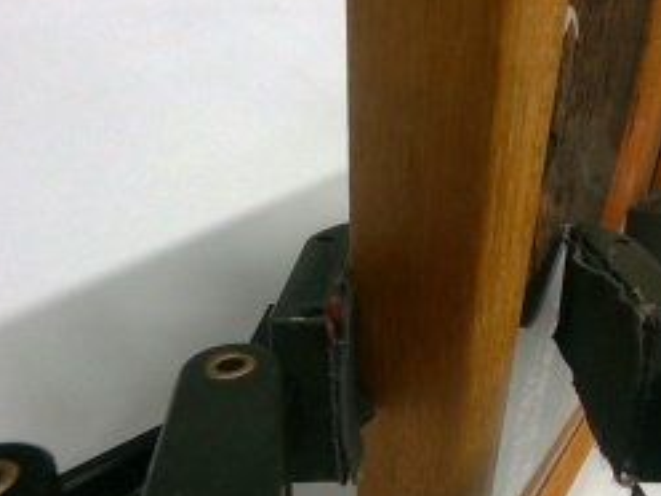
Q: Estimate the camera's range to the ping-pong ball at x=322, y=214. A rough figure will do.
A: I'd need a view that shows the ping-pong ball, and this one doesn't.
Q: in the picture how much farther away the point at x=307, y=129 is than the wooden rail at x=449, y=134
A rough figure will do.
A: 23 cm
